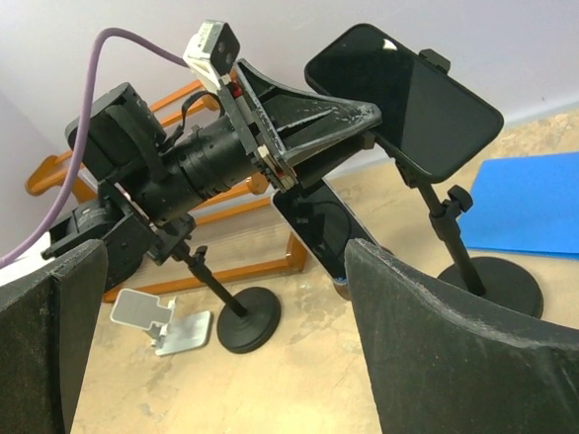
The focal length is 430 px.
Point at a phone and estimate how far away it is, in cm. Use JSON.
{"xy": [442, 123], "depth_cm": 31.6}
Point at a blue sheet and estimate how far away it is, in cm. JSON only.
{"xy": [558, 202], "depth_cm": 50.0}
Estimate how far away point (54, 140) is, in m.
0.957
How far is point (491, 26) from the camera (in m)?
0.571
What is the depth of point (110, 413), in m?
0.711
